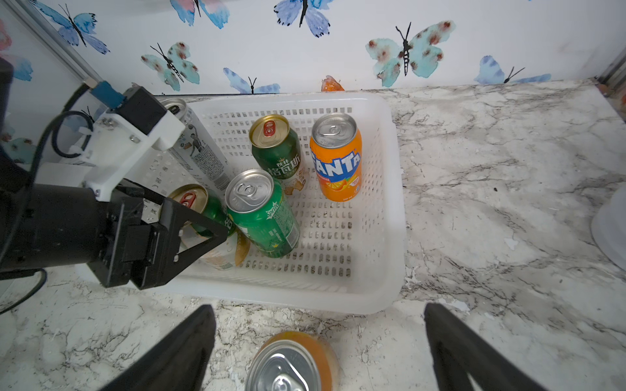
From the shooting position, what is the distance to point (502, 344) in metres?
0.231

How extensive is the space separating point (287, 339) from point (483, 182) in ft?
1.109

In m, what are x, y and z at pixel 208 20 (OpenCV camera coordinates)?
(-0.214, -0.328, 0.441)

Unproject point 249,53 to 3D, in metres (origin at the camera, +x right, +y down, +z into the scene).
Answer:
(-0.140, -0.285, 0.474)

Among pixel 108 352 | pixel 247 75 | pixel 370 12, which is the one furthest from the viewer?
pixel 247 75

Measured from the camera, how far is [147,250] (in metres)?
0.171

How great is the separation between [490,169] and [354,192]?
216 mm

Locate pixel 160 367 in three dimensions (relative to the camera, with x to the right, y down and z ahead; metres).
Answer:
(-0.047, 0.050, 0.067)

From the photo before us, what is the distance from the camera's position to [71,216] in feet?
0.478

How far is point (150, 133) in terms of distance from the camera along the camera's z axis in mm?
201

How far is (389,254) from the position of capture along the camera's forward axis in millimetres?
191

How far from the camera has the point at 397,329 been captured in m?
0.251

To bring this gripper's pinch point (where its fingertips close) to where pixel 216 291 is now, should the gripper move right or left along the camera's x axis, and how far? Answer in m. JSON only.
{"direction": "left", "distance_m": 0.088}

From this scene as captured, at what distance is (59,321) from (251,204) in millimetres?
348

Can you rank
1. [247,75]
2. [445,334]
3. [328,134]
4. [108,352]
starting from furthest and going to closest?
[247,75], [108,352], [328,134], [445,334]

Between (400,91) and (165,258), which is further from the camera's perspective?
(400,91)

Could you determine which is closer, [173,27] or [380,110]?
[380,110]

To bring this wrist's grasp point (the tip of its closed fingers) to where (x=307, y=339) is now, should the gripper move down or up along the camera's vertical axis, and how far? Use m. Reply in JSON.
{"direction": "down", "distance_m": 0.055}

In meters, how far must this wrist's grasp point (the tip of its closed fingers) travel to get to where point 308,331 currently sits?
0.196

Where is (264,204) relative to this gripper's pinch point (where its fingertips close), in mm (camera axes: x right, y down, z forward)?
(-51, -42, 124)

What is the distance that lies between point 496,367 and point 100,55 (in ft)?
2.782

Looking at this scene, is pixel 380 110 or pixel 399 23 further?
pixel 399 23

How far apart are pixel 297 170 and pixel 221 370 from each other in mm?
244

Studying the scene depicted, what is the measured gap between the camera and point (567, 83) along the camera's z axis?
0.400 m

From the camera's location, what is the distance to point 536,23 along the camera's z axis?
35.7 cm

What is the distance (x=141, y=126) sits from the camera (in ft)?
0.650

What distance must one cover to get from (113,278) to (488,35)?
0.588 meters
